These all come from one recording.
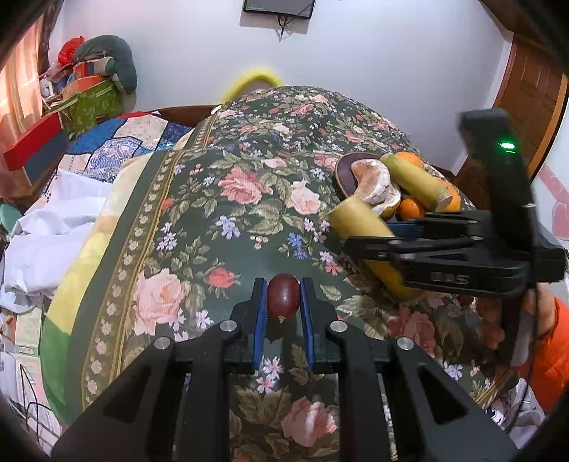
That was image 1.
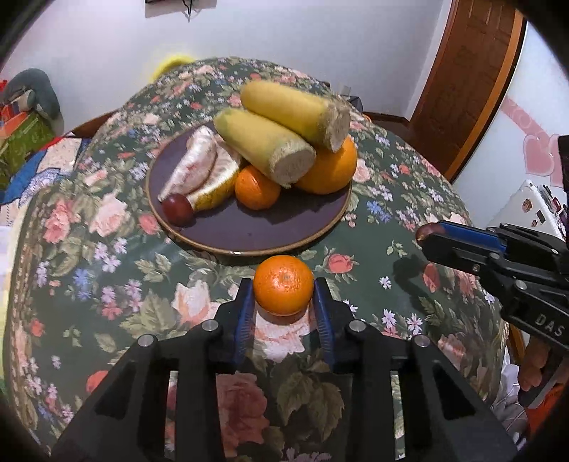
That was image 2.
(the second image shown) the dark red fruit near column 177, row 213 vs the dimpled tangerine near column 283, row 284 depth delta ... 3.5 cm
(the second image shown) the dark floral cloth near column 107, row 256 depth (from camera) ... 13.1 cm
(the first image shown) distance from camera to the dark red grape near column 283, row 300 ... 10.5 cm
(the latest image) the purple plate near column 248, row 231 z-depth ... 16.5 cm
